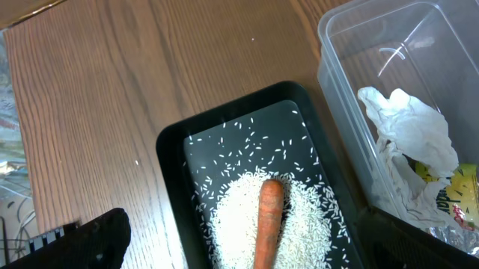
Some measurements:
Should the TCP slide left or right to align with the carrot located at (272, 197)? My answer: right.
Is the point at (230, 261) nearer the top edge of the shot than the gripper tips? No.
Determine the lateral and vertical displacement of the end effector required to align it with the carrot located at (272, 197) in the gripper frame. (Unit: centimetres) Go 3.4 cm right and 10.7 cm down.
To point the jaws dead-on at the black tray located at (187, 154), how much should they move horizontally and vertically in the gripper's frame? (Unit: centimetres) You'd move 7.0 cm left and 9.1 cm down.
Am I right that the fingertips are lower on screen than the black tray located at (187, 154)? Yes.
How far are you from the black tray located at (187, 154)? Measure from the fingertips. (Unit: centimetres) That's about 23.4 cm.
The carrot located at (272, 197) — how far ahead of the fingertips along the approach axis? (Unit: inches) 5.4 in forward.
